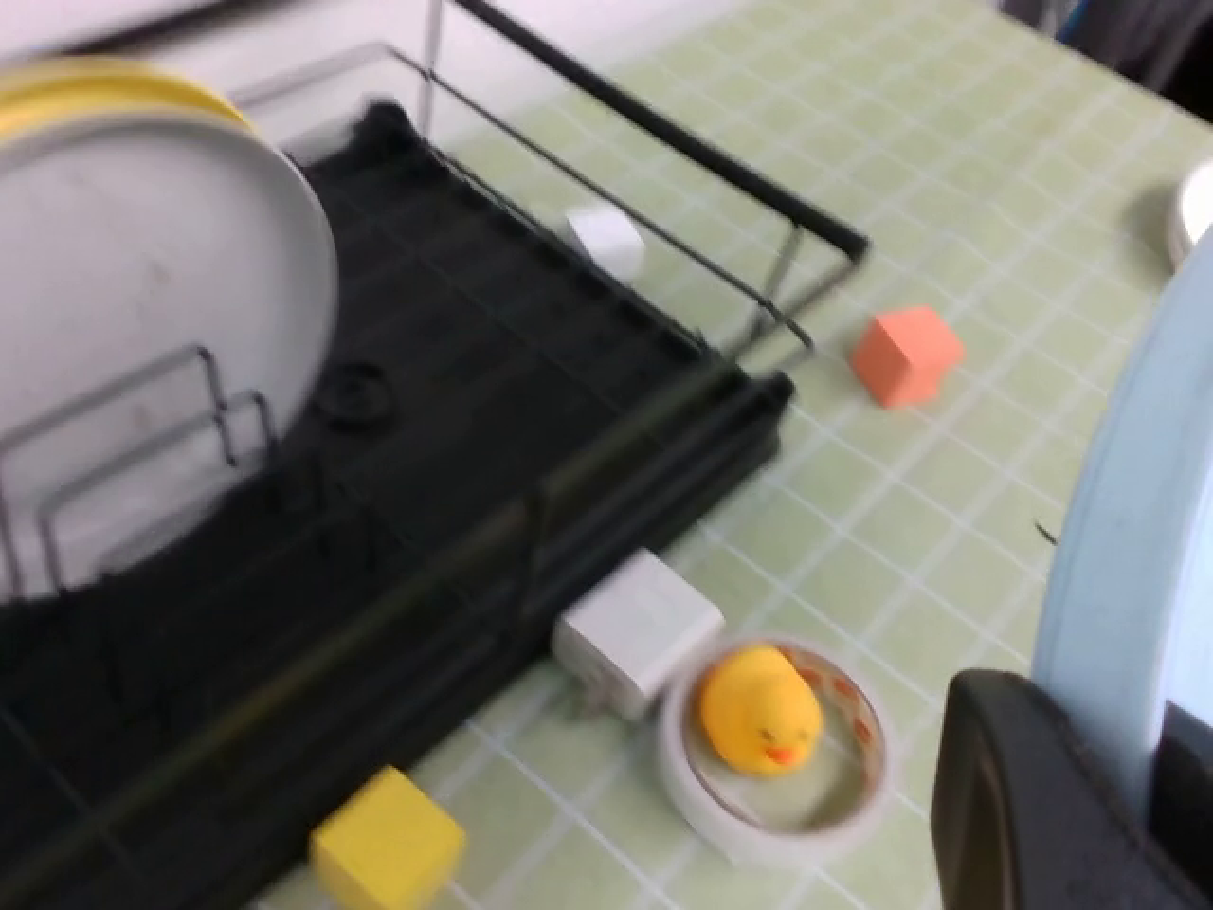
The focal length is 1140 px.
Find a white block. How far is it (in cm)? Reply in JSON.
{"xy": [633, 626], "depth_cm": 46.1}
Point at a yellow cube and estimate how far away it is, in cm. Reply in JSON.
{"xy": [389, 844], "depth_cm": 38.6}
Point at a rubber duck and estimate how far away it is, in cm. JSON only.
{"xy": [764, 709], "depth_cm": 44.6}
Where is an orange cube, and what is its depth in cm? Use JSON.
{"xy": [906, 353], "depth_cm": 59.6}
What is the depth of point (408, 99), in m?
0.68
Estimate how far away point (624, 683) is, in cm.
44.8
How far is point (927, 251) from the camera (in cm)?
71.4
